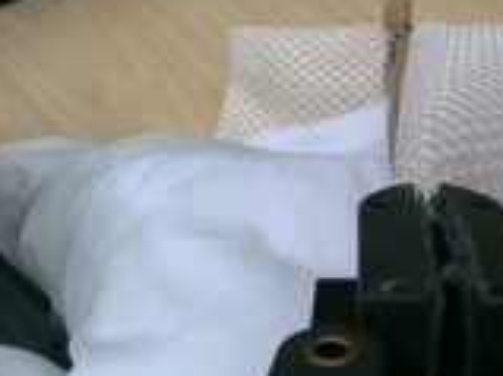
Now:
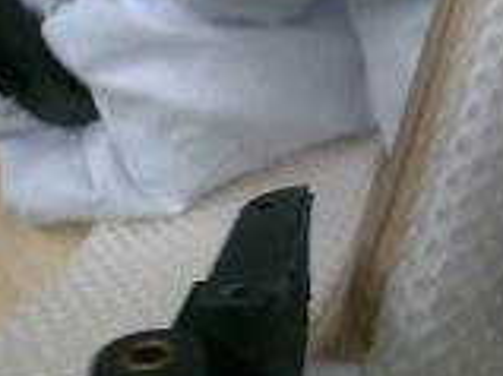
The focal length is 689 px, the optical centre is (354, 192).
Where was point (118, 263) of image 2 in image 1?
out of view
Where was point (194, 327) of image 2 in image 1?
on the gripper
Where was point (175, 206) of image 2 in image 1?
out of view
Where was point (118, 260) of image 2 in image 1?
out of view
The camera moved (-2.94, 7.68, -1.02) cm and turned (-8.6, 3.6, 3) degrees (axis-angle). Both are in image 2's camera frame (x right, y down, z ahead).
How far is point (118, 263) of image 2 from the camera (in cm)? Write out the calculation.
In image 1: out of view, so can't triangulate
Depth ≈ 16.6 cm
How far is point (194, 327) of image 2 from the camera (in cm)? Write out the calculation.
In image 1: it moves with the camera, so can't triangulate
Depth ≈ 7.3 cm
